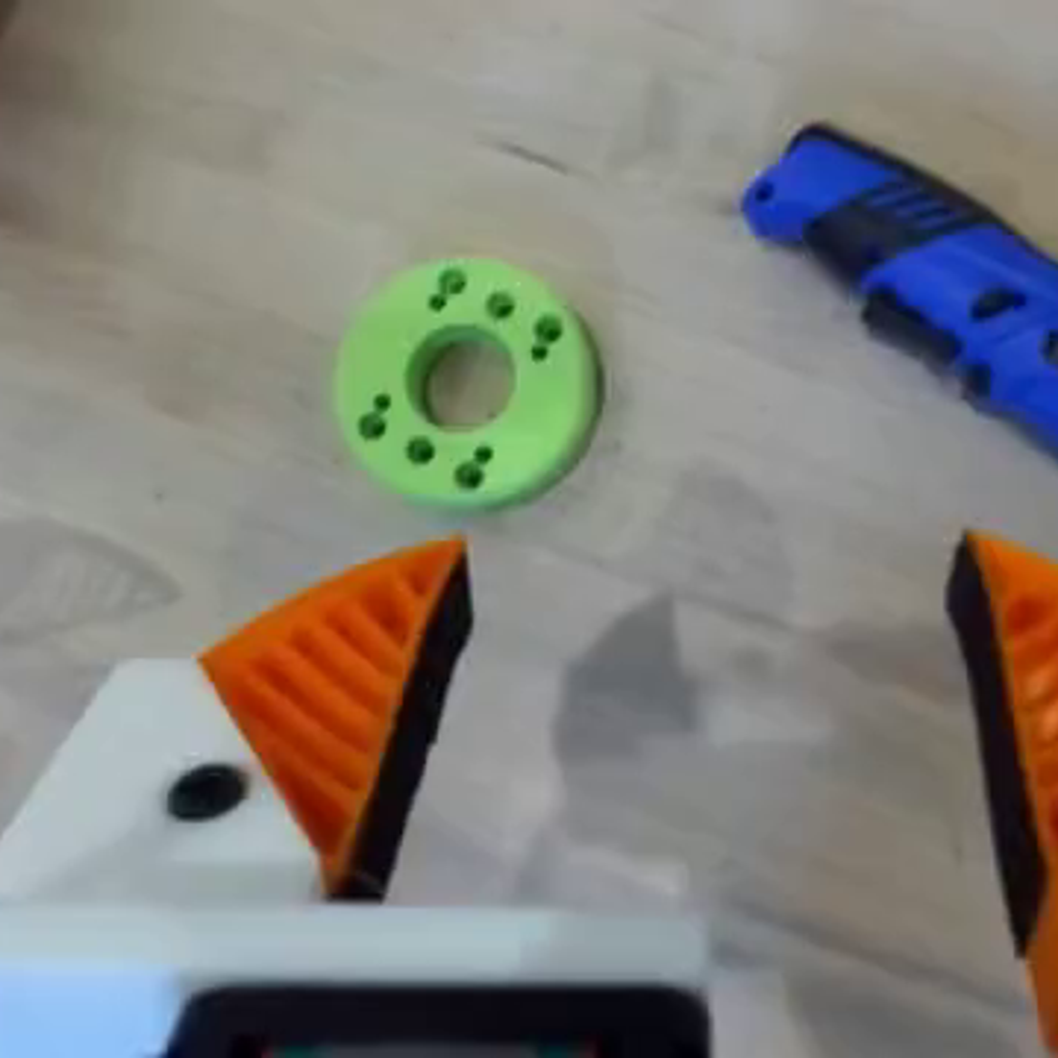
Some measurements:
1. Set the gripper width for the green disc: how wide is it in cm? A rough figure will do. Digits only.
9
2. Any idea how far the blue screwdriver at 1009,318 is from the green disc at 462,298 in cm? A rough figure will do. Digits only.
18
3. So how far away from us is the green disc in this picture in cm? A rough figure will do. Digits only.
37
